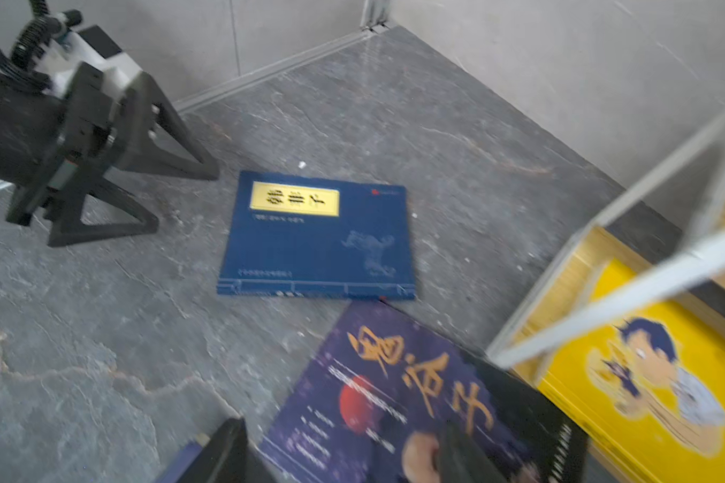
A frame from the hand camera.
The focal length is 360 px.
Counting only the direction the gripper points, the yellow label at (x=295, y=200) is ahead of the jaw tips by 294 mm.
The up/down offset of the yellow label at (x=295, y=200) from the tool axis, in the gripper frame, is 57 mm down.
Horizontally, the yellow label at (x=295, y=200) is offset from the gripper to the left.
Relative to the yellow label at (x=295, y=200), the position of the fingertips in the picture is lower.
